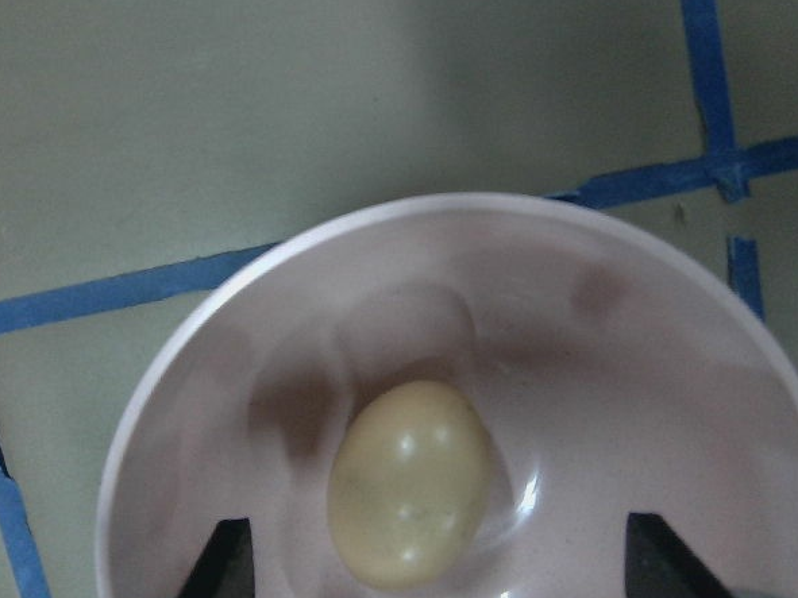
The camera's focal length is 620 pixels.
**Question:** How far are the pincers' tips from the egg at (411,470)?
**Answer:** about 1.7 cm

